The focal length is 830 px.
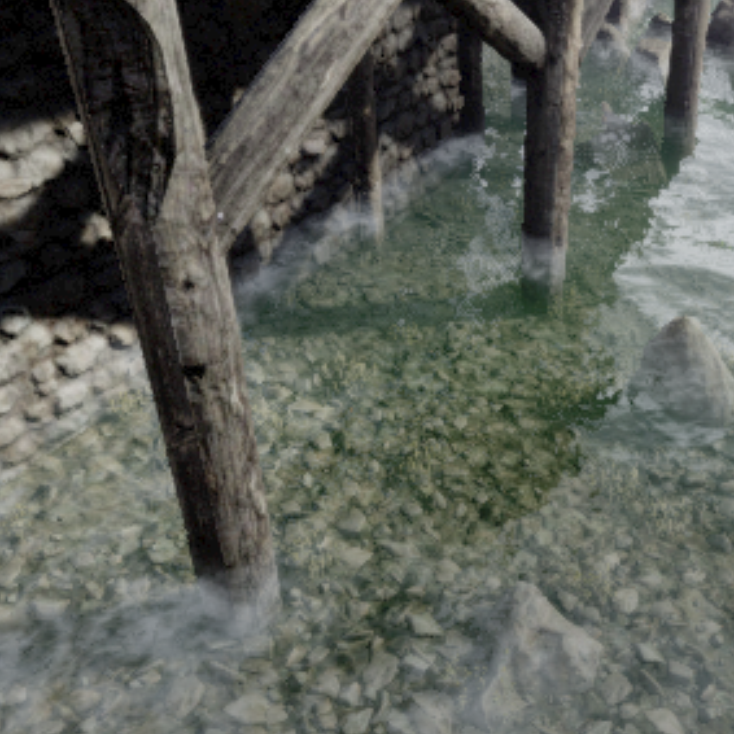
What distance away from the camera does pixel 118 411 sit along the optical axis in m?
6.80

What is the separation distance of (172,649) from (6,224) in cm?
289

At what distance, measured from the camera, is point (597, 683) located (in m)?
4.54

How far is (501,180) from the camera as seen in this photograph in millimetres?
10809

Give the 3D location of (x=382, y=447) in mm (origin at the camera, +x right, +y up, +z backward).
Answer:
(153, -653, -6492)

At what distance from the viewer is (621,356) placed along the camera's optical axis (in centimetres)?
759

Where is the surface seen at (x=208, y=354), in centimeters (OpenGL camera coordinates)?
(-70, 3, -412)

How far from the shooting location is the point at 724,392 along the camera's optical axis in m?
6.46

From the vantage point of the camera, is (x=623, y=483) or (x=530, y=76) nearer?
(x=623, y=483)

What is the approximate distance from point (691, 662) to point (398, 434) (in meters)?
2.91

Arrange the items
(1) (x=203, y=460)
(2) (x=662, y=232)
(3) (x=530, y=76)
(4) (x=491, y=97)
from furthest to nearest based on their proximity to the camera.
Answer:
1. (4) (x=491, y=97)
2. (2) (x=662, y=232)
3. (3) (x=530, y=76)
4. (1) (x=203, y=460)

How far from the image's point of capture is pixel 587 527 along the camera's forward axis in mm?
5680

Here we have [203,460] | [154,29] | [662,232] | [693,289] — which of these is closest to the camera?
[154,29]

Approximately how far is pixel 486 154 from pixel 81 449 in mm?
7171

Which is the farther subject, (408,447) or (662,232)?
(662,232)

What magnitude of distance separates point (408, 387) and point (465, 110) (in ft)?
16.3

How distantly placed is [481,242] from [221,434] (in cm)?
582

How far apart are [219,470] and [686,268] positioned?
6587 millimetres

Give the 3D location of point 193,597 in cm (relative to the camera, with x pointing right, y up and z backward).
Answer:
(-105, -146, -523)

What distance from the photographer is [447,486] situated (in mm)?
6094

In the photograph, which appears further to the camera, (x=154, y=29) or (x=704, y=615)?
(x=704, y=615)

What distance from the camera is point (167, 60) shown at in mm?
3631

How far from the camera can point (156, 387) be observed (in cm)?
423
